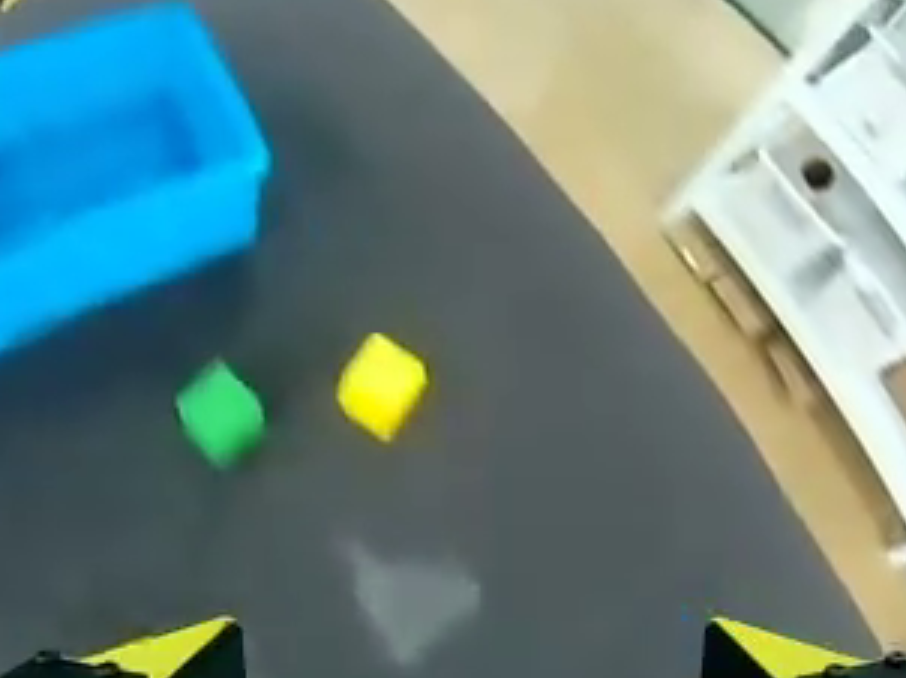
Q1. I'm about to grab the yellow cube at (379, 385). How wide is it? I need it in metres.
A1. I'd put it at 0.039 meters.

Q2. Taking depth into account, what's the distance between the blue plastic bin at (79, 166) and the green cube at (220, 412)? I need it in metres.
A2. About 0.216 meters apart.

